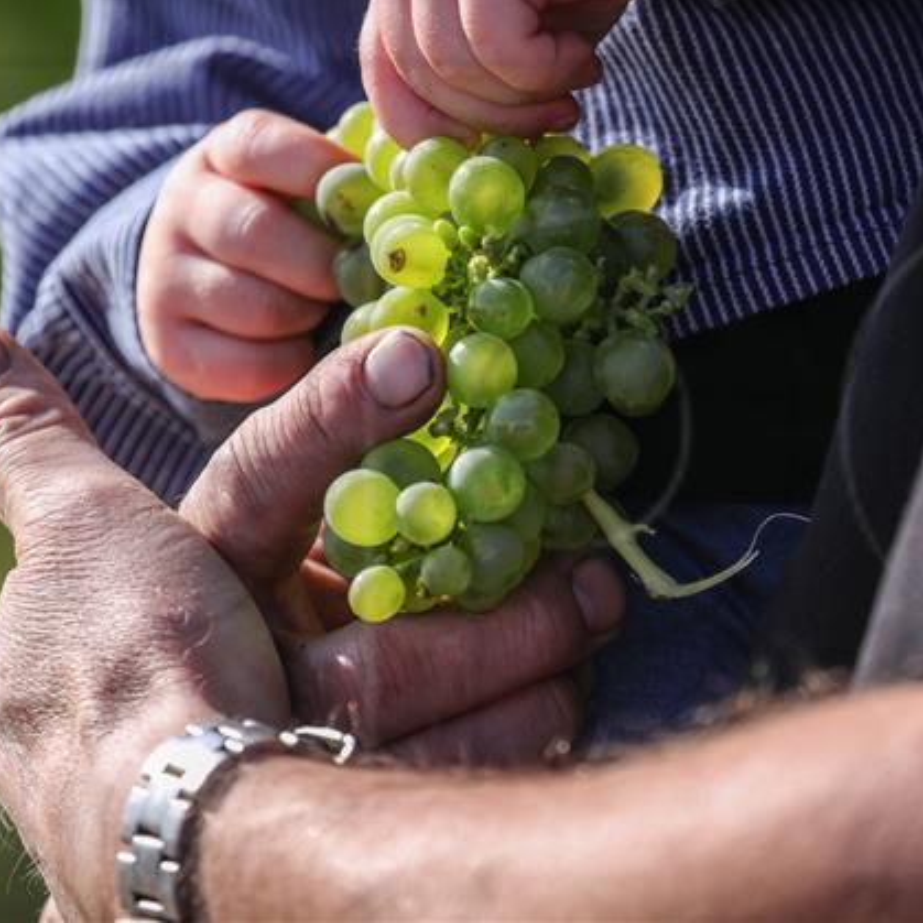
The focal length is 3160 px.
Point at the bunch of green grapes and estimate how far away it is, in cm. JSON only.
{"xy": [509, 360], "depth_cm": 77.1}
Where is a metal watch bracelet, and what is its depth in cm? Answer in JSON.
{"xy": [181, 798], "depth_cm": 73.4}
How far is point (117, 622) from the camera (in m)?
0.807
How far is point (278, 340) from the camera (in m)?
0.881
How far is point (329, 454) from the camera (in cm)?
79.2
